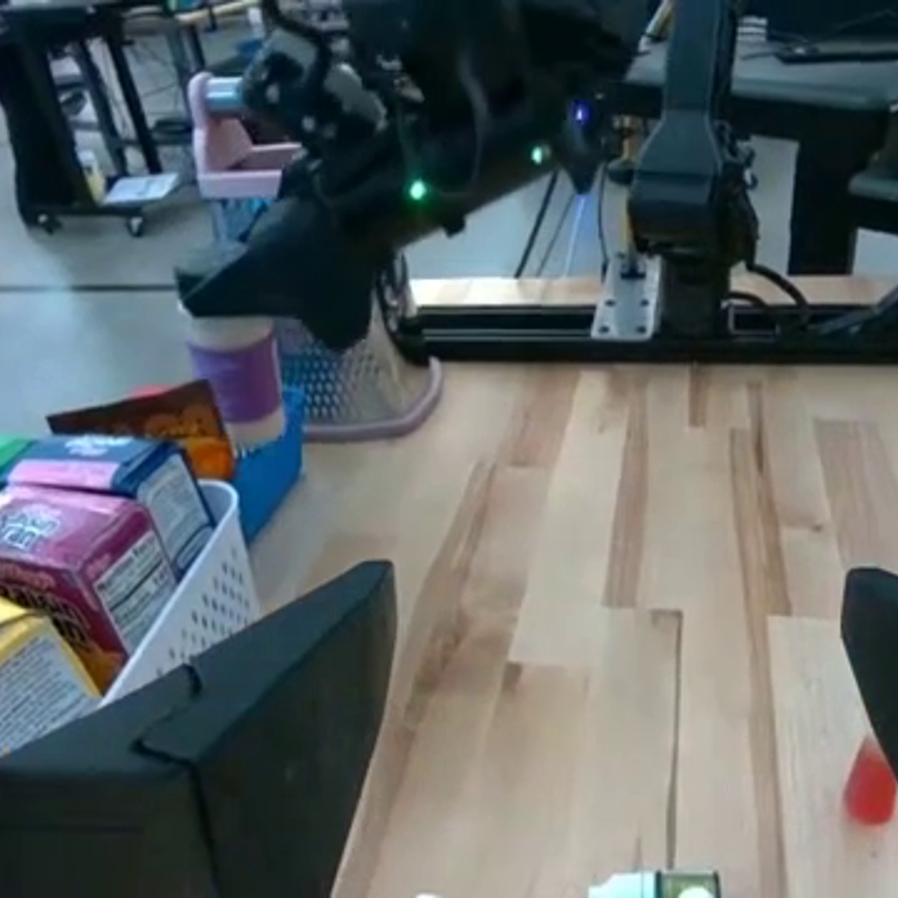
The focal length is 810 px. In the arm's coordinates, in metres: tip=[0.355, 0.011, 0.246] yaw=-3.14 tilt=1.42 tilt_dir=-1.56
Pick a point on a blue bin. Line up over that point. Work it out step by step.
Blue bin: at (268, 475)
Going straight down, the gripper lands: below the picture
Offset right in the picture: about -0.200 m
Offset up in the picture: about 0.357 m
Picture right, in the arm's axes = (cos(yaw), sin(yaw)) = (cos(-3.14), sin(-3.14)) = (-1.000, -0.002)
Picture up, in the arm's axes = (-sin(yaw), cos(yaw)) = (0.002, -1.000)
Move = offset right * picture right + offset up * picture up = -0.200 * (-1.000, -0.002) + 0.357 * (0.002, -1.000) = (0.201, -0.357) m
Target = tip + move = (0.355, 0.011) + (0.201, -0.357) = (0.556, -0.346) m
Distance to move = sqrt(0.201^2 + (-0.357)^2) = 0.410 m
Already lined up (within 0.02 m)? 0.410 >= 0.02, so no
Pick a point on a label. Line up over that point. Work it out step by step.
Label: at (28, 697)
Going straight down, the gripper lands: below the picture
Offset right in the picture: about -0.195 m
Offset up in the picture: about 0.112 m
Picture right, in the arm's axes = (cos(yaw), sin(yaw)) = (cos(-3.14), sin(-3.14)) = (-1.000, -0.002)
Picture up, in the arm's axes = (-sin(yaw), cos(yaw)) = (0.002, -1.000)
Move = offset right * picture right + offset up * picture up = -0.195 * (-1.000, -0.002) + 0.112 * (0.002, -1.000) = (0.195, -0.112) m
Target = tip + move = (0.355, 0.011) + (0.195, -0.112) = (0.550, -0.101) m
Distance to move = sqrt(0.195^2 + (-0.112)^2) = 0.225 m
Already lined up (within 0.02 m)? 0.225 >= 0.02, so no
